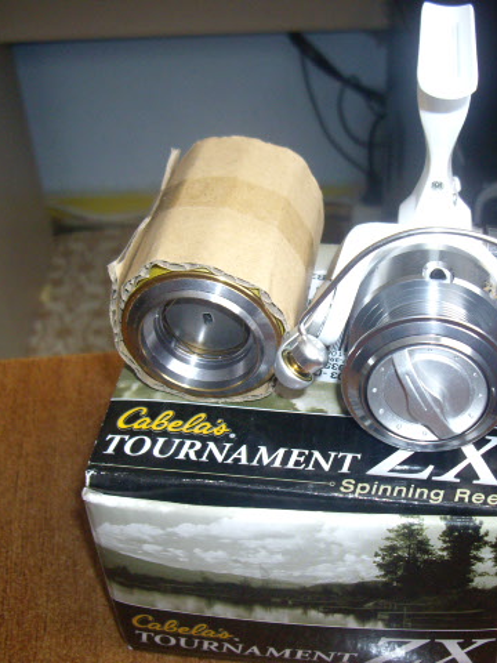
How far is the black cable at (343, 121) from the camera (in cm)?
134.5
